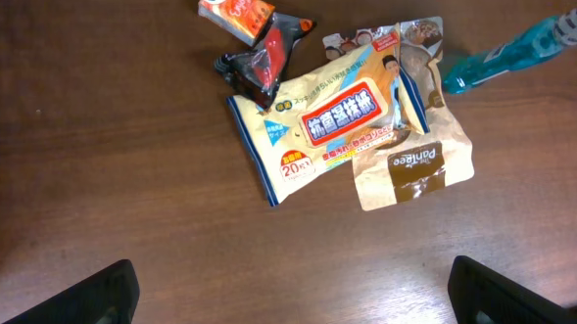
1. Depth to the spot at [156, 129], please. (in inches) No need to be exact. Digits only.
14
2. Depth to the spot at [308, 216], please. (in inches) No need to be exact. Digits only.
15
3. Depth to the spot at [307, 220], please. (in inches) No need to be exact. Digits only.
15
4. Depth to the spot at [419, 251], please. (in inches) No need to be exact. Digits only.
16
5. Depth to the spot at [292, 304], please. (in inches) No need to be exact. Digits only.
15
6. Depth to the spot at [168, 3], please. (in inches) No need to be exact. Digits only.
15
